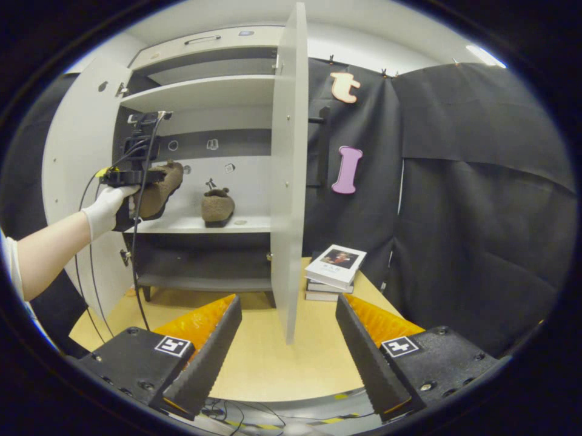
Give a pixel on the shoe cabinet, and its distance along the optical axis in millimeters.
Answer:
(201, 85), 366 millimeters

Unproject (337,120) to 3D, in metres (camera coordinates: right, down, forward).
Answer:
(0.263, -0.615, 0.928)

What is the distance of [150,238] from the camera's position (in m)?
0.596

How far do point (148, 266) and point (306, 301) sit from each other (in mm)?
585

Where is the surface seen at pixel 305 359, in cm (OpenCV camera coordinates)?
(4.1, 41.2, 36.9)

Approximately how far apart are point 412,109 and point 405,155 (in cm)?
34.9

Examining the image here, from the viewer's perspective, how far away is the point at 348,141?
95.2 centimetres

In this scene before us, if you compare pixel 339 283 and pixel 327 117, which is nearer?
pixel 327 117

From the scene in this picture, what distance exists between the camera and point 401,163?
98.0 cm

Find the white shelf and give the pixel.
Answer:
(201,225)

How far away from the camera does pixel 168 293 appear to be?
0.560 m

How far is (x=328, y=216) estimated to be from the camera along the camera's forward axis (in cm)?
103.7

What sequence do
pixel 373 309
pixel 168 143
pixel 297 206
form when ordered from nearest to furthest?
pixel 373 309, pixel 297 206, pixel 168 143

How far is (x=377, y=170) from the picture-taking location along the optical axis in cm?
99.0

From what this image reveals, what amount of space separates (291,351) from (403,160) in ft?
3.877

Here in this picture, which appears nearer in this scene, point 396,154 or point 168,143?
point 168,143

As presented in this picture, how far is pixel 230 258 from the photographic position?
2.156ft

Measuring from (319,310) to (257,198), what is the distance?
1.681 feet

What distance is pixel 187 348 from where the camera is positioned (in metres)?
0.058
